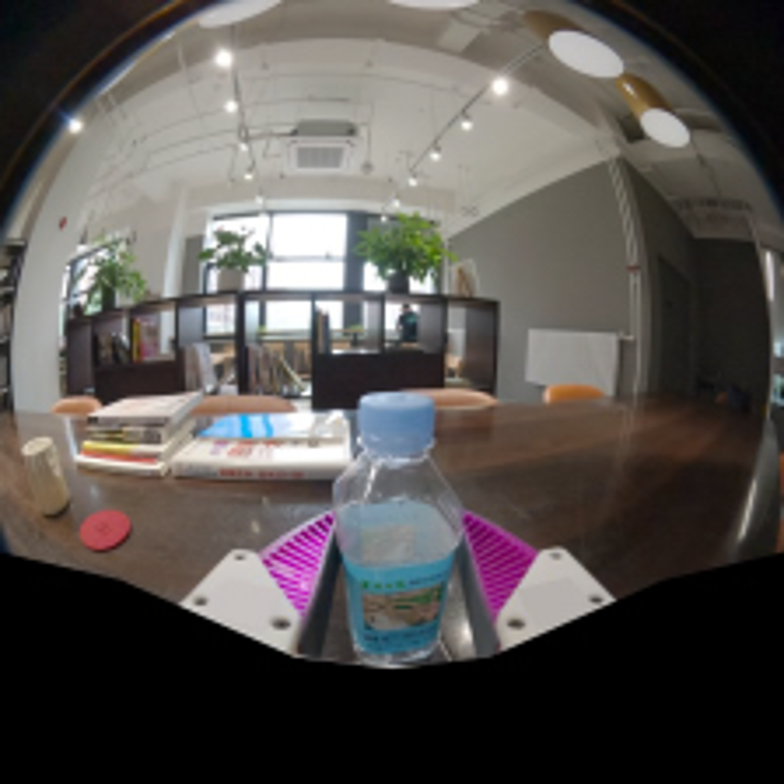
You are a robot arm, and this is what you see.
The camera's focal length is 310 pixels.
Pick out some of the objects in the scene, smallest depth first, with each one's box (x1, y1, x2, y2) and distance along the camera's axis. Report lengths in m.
book: [168, 438, 354, 480], 0.392 m
book: [88, 392, 203, 427], 0.418 m
book: [196, 413, 350, 441], 0.534 m
orange chair: [192, 396, 298, 416], 0.780 m
orange chair: [406, 388, 497, 410], 0.956 m
orange chair: [542, 385, 606, 402], 1.071 m
green potted plant: [200, 231, 270, 290], 1.507 m
green potted plant: [354, 214, 455, 294], 1.675 m
white air conditioner: [287, 119, 357, 175], 2.500 m

